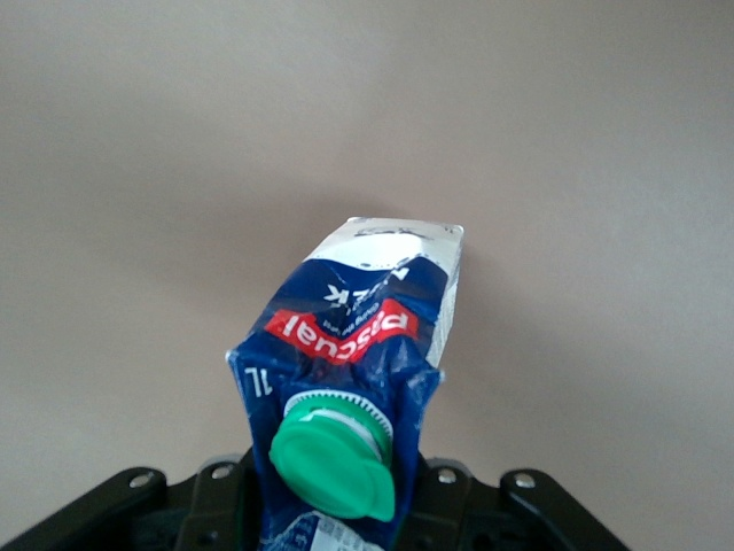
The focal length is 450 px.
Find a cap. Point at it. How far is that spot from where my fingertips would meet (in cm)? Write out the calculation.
Where the fingertips would meet: at (340, 439), depth ≈ 16.4 cm
Cap: at (334, 462), depth ≈ 10.8 cm
Forward = object depth − fingertip depth = 10.8 − 16.4 = -5.6 cm
Right of the fingertips ≈ 0.2 cm
Down from the fingertips ≈ -1.5 cm
Straight-line distance = √(forward² + right² + down²) = √((-5.6)² + 0.2² + (-1.5)²) = 5.8 cm
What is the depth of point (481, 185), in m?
0.330
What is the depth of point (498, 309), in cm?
35.1
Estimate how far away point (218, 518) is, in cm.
9.3
